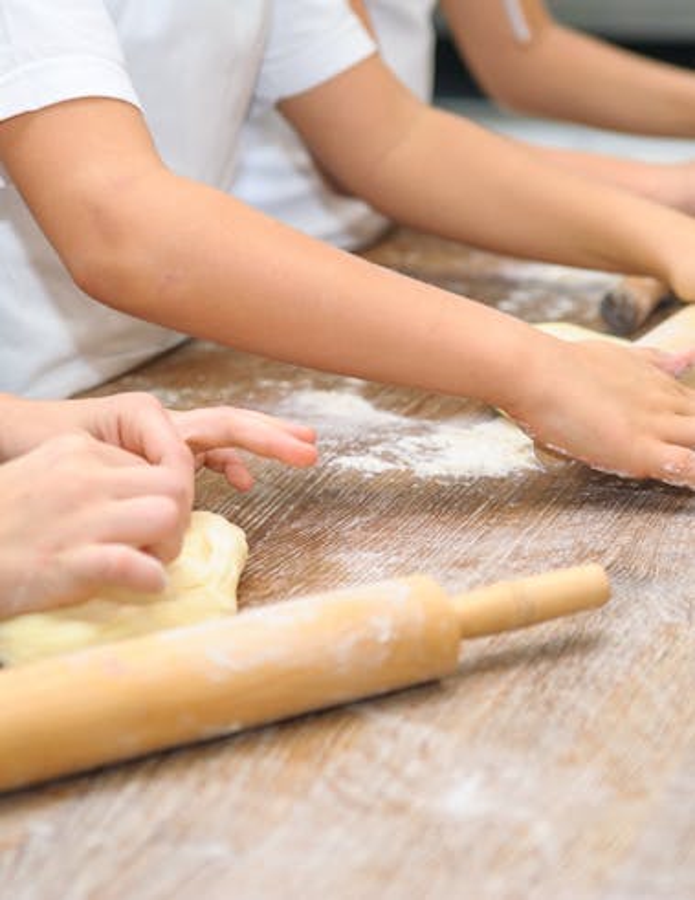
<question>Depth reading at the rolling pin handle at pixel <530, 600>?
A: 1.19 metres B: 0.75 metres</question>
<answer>A</answer>
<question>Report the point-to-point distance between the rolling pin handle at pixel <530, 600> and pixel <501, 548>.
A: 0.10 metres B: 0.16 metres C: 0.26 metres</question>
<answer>B</answer>
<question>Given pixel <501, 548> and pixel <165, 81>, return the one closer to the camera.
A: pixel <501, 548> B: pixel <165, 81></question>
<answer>A</answer>
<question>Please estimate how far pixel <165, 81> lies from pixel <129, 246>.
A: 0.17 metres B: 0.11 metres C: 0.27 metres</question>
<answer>C</answer>
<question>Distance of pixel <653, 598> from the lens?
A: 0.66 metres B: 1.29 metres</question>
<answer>B</answer>
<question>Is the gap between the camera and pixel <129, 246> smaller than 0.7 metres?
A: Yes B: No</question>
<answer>B</answer>
